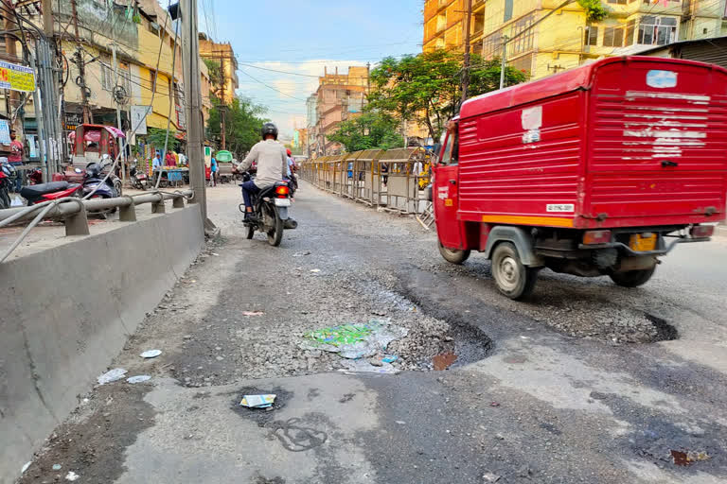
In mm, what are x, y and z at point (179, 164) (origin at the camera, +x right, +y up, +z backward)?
(-11476, 4868, -29812)

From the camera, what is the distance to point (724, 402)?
9.11 ft

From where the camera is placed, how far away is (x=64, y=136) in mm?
20641

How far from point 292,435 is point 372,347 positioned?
4.77ft

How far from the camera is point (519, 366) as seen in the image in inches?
130

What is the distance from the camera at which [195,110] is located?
8047 millimetres

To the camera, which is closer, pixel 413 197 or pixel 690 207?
pixel 690 207

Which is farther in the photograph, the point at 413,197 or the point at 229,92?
the point at 229,92

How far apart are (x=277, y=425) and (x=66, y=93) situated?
2870cm

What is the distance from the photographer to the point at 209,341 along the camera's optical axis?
12.3ft

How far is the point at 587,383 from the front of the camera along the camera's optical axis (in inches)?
119

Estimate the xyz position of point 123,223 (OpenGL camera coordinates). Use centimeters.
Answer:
(-215, 17, -429)

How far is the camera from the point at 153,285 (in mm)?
4633

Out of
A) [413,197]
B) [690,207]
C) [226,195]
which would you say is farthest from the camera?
[226,195]

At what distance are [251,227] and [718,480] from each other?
306 inches

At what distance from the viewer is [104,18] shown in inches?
1053

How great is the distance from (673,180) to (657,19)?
116ft

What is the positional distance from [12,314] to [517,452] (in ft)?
7.87

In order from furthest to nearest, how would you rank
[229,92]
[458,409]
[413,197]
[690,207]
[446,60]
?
1. [229,92]
2. [446,60]
3. [413,197]
4. [690,207]
5. [458,409]

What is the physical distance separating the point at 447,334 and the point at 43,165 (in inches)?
416

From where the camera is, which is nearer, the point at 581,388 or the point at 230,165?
the point at 581,388

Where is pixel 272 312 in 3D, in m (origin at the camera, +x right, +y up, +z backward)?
(-0.87, -0.67, -4.54)

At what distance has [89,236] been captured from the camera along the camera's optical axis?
10.6ft
